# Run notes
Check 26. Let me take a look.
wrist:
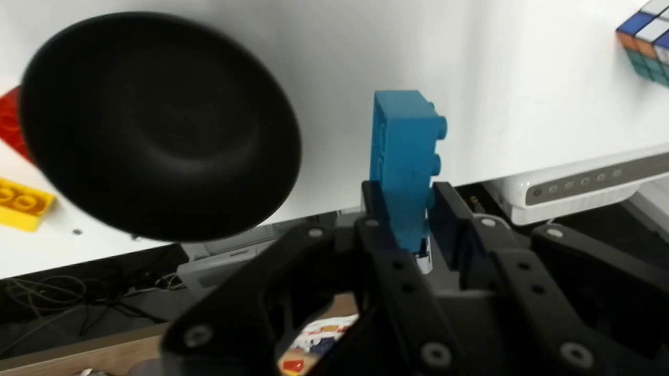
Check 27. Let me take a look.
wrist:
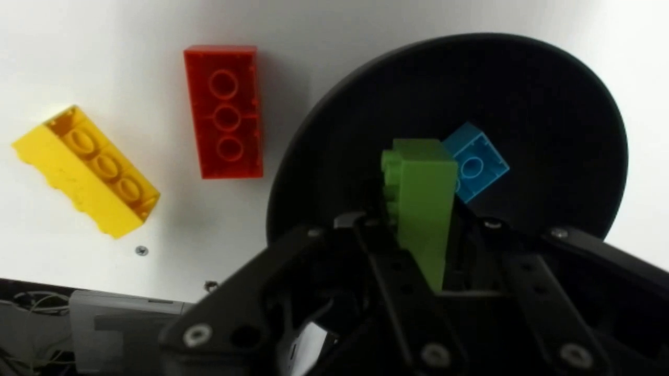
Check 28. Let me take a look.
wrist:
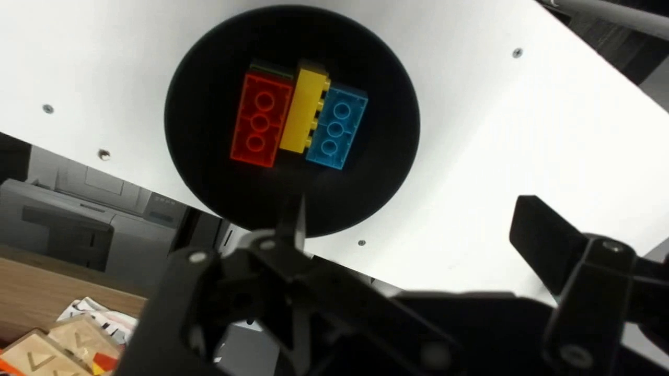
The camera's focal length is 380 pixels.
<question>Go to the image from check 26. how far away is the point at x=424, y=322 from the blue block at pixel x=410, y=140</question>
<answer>8.9 centimetres.</answer>
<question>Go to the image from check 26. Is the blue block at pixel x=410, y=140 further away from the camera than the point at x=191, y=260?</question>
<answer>No.</answer>
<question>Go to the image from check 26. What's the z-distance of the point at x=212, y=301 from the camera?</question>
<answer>9.0 centimetres.</answer>
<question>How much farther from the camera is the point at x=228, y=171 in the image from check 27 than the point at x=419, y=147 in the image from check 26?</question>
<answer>4.9 centimetres.</answer>
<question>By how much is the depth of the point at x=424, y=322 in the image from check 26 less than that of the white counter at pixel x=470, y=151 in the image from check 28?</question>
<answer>27.8 centimetres.</answer>
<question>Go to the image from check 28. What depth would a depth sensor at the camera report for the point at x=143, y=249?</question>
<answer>104.7 centimetres.</answer>
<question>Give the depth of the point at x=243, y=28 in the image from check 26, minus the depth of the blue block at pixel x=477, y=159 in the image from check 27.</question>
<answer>6.4 centimetres.</answer>
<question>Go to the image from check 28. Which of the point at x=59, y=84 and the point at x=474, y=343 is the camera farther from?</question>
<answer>The point at x=59, y=84.</answer>
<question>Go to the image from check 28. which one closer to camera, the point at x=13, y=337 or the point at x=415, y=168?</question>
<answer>The point at x=415, y=168.</answer>
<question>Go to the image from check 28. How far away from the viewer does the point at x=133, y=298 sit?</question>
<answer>54.8 centimetres.</answer>
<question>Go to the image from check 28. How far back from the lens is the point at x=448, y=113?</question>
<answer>32.9 centimetres.</answer>
